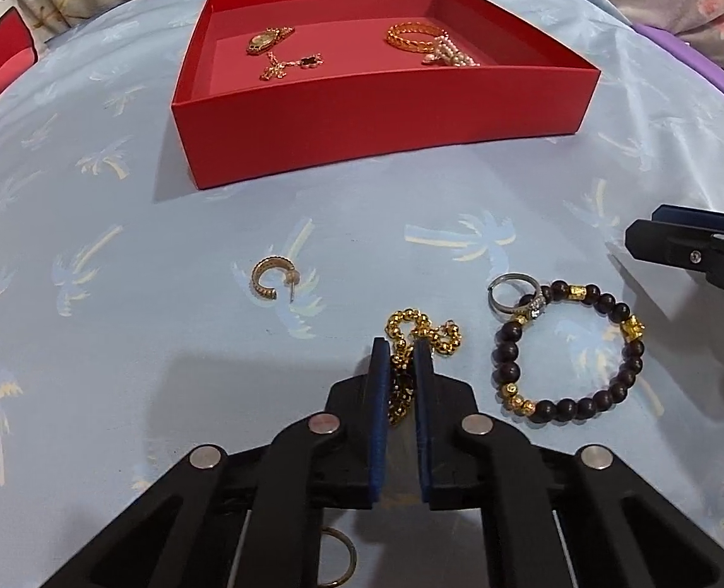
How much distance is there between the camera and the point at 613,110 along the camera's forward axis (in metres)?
0.243

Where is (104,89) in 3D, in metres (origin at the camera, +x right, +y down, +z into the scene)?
(-0.240, -0.172, 0.257)

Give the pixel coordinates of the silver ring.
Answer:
(512, 289)

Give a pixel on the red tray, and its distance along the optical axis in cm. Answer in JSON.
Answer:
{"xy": [388, 117], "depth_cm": 17.4}

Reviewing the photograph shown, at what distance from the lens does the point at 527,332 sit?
13.7cm

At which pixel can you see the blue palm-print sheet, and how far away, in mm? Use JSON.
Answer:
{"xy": [85, 242], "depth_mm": 160}

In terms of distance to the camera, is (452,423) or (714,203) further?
(714,203)

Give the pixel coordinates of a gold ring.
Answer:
[336, 557]

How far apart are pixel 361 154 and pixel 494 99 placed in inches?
3.08

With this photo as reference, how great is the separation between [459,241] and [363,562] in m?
0.130

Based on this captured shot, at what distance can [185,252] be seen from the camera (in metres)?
0.158

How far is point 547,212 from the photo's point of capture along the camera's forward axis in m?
0.173

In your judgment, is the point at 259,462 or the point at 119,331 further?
the point at 119,331

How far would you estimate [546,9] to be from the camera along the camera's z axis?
0.358 m

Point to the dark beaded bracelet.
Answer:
[570,351]

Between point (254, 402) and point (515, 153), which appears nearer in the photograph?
point (254, 402)

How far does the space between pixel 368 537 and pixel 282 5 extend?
401mm

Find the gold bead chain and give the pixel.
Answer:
[422, 330]

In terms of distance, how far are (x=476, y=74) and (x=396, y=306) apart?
122 millimetres

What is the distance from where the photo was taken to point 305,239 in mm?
162

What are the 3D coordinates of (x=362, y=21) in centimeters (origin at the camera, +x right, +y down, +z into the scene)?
(-0.6, -26.9, 31.8)

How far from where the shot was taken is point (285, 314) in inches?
5.59

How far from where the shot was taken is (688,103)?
0.286 meters
